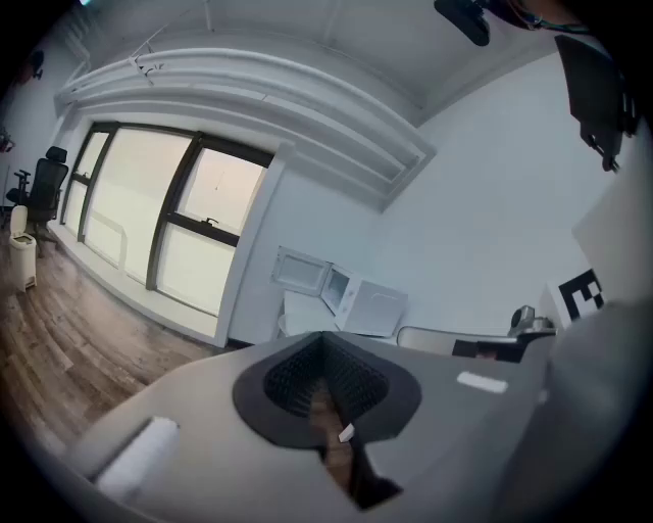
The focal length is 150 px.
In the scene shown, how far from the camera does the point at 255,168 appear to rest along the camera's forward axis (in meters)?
1.23

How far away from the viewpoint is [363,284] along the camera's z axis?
0.59 m

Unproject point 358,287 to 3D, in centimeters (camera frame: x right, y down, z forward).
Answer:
(13.7, 11.4, 59.8)

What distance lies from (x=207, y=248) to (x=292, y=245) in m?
0.81

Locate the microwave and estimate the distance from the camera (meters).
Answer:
[368, 305], 0.617 meters

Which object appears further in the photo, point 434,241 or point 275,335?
point 275,335

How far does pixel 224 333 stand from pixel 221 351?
169 millimetres

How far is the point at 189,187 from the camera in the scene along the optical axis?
42.49 inches

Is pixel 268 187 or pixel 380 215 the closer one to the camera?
pixel 268 187

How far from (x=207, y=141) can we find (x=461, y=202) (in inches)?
80.09

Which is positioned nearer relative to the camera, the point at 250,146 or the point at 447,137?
the point at 447,137

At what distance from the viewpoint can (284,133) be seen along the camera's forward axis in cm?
101.2

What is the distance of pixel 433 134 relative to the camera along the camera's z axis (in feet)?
2.96

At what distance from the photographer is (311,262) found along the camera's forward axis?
0.95 m

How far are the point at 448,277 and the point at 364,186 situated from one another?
3.354 ft

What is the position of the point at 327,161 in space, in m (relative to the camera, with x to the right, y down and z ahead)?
(0.023, -0.810, 1.160)

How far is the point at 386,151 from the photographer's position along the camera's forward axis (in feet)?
3.54

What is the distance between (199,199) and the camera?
3.713 ft
